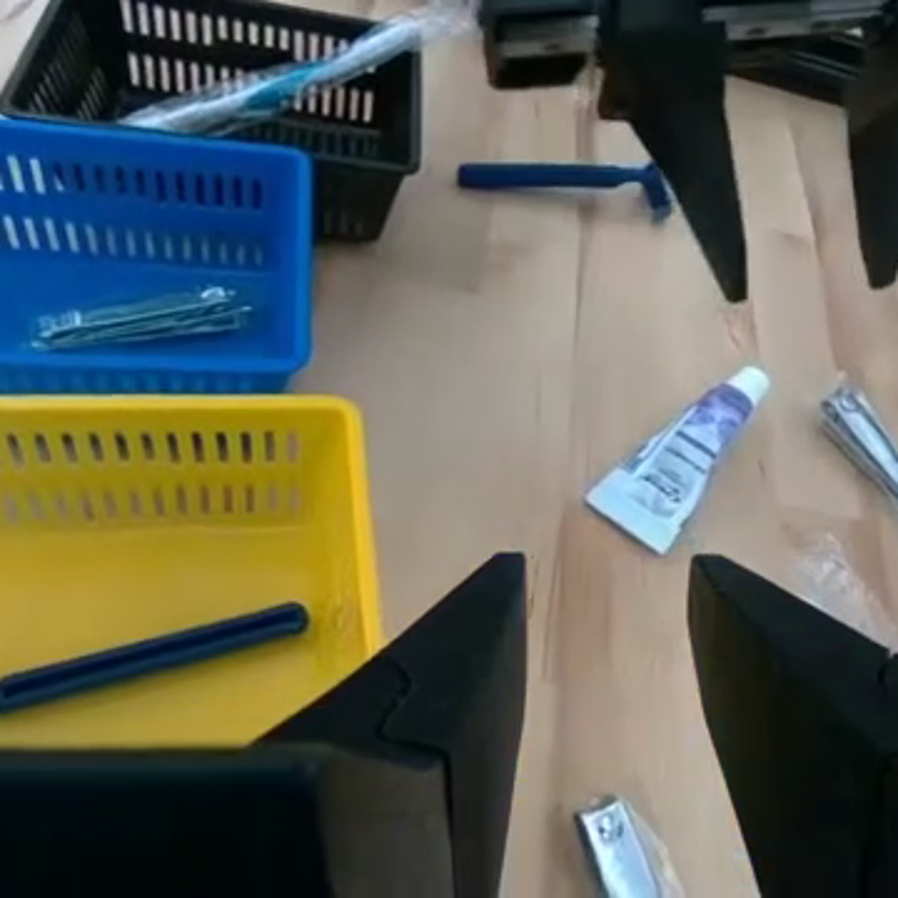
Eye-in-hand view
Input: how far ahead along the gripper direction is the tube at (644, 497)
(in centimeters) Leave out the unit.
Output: 19.8
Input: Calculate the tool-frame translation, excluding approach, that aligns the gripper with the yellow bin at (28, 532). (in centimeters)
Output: left: 17.3; down: 5.4
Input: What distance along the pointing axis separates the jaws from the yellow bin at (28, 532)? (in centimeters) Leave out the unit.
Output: 13.5
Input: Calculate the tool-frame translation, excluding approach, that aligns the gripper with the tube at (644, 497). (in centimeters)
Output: right: 3.1; down: 6.8
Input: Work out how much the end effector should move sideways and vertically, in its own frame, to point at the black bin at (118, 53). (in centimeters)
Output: left: 20.7; up: 10.5
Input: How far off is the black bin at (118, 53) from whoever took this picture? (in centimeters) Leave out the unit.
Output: 37.3
